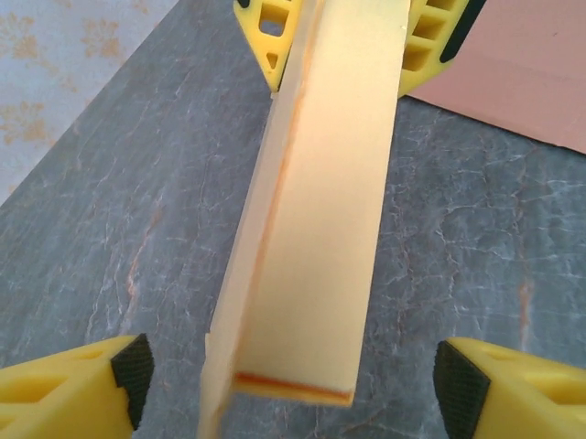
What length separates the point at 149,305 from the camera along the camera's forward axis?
0.263 meters

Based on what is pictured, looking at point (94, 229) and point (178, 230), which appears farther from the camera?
point (94, 229)

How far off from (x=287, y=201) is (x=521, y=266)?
0.472 feet

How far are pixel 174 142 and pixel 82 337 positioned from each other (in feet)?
0.613

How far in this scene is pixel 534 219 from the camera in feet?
0.609

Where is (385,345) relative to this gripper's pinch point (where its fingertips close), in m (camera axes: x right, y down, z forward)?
(0.049, 0.030, 0.093)

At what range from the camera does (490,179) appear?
205 millimetres

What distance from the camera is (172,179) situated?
0.321 metres

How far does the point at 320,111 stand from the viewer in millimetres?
108

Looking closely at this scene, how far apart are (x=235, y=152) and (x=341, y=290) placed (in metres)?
0.232

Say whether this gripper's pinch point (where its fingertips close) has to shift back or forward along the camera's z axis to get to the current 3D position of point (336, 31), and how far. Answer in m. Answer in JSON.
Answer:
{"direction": "forward", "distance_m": 0.023}

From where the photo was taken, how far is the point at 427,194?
0.217 meters

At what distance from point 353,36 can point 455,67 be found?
162 millimetres

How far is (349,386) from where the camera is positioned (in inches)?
3.42

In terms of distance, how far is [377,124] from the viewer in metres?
0.110

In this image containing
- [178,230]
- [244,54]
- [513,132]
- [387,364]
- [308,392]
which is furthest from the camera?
[244,54]

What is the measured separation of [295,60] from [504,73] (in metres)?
0.171

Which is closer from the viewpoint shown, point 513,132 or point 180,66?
point 513,132

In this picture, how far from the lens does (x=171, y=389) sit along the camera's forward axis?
22.4cm

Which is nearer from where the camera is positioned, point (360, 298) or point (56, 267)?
point (360, 298)

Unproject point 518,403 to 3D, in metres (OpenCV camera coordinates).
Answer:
(0.040, 0.032, 0.061)

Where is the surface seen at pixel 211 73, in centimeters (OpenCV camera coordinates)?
(-8.1, -15.5, 37.9)

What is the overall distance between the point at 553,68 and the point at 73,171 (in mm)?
440

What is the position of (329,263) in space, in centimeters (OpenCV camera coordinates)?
(1.1, 1.1, 9.5)

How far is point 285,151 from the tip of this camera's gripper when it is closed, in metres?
0.055

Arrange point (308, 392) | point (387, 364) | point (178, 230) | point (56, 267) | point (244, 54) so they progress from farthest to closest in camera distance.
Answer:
point (244, 54)
point (56, 267)
point (178, 230)
point (387, 364)
point (308, 392)

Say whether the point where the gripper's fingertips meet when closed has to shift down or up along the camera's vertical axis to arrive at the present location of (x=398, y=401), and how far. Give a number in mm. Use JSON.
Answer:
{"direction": "down", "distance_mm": 52}
